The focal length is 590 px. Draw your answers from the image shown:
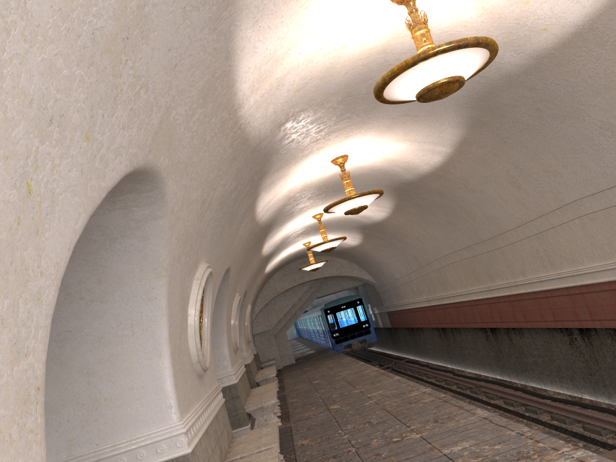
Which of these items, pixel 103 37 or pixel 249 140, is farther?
pixel 249 140

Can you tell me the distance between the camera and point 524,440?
5.61 m

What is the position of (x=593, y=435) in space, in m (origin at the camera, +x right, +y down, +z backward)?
(4.02, 2.87, -8.23)

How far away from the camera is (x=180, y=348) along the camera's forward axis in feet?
17.7

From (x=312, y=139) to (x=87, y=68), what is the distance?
5.61 meters

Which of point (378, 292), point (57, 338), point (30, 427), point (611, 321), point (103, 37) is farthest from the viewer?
point (378, 292)

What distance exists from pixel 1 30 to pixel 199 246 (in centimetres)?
440

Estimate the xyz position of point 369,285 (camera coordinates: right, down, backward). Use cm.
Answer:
(278, 245, -2657)

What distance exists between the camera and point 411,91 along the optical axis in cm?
459

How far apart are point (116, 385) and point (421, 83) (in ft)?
11.1

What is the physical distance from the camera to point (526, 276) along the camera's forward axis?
1066 centimetres

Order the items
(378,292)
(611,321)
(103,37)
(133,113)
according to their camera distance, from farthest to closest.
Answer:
(378,292) → (611,321) → (133,113) → (103,37)

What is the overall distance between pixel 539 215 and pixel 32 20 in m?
8.69

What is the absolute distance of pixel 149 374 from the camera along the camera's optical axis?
15.7 ft

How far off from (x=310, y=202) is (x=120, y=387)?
26.0ft

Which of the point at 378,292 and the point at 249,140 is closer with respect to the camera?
the point at 249,140

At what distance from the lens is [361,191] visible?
12468mm

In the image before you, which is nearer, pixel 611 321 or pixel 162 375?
pixel 162 375

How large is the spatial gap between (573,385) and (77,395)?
8.74 metres

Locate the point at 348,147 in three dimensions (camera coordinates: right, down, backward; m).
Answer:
(0.62, -1.28, -9.02)

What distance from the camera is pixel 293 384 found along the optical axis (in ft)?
56.0

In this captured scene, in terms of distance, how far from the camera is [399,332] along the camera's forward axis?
23.5 meters

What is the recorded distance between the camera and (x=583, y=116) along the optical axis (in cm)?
668
